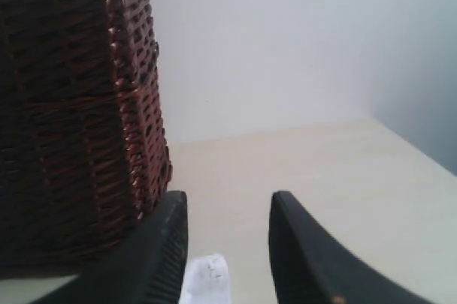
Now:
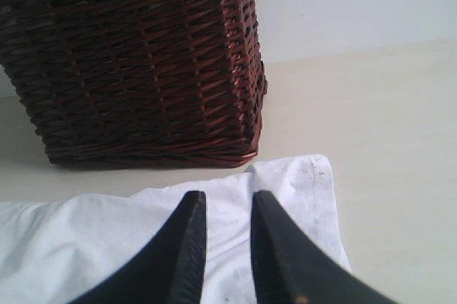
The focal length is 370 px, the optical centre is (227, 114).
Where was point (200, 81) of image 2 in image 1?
[96, 183]
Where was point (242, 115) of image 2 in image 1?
[141, 214]
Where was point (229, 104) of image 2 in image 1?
[127, 205]
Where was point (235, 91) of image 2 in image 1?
[134, 191]
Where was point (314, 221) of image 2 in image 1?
out of view
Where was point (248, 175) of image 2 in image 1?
hidden
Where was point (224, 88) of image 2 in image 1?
[122, 189]
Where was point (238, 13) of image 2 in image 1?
[138, 117]
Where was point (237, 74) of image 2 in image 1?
[136, 174]
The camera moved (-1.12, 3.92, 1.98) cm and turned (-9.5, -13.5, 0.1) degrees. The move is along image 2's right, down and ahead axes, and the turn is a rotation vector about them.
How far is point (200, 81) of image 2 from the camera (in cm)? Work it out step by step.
In image 1: (96, 183)
Lens distortion: small
With the camera's turn undone = (96, 183) rotated by (9.5, 13.5, -0.1) degrees = (190, 119)
Parallax in y = 119 − 81 = 38 px
Pixels from centre = 119 − 114 = 5 px
Depth = (focal length × move down − pixels from centre × move ahead) ÷ parallax = (370 × 3.92 − 5 × 1.98) ÷ 38 = (1450.4 − 9.9) ÷ 38 = 1440.5 ÷ 38 = 37.9 cm
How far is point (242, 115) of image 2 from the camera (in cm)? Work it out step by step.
In image 1: (141, 214)
Lens distortion: small
With the camera's turn undone = (141, 214) rotated by (9.5, 13.5, -0.1) degrees = (231, 149)
Parallax in y = 149 − 115 = 34 px
Pixels from centre = 149 − 114 = 35 px
Depth = (focal length × move down − pixels from centre × move ahead) ÷ parallax = (370 × 3.92 − 35 × 1.98) ÷ 34 = (1450.4 − 69.3) ÷ 34 = 1381.1 ÷ 34 = 40.6 cm
